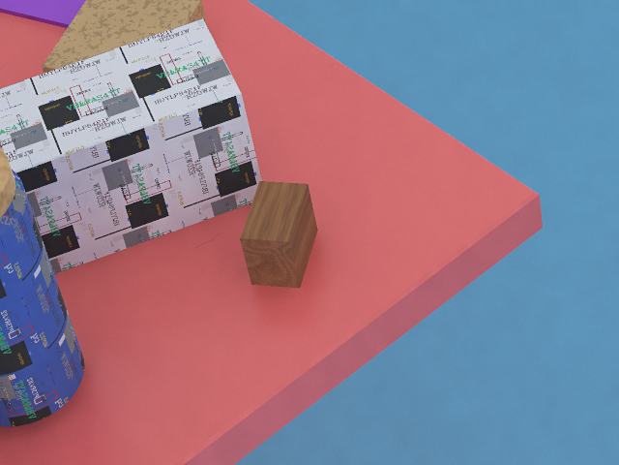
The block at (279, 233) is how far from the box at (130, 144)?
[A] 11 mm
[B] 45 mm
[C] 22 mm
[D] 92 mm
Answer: D
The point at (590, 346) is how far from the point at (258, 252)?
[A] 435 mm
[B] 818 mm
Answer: B
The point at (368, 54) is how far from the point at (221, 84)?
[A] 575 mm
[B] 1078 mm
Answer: B
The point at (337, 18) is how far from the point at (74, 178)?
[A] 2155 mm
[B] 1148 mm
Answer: B
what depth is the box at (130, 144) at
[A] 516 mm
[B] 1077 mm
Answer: B
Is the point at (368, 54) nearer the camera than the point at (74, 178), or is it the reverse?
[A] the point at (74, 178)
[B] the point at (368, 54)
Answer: A
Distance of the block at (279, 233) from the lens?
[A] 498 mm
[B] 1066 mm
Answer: B
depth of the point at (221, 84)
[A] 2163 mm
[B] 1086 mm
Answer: B
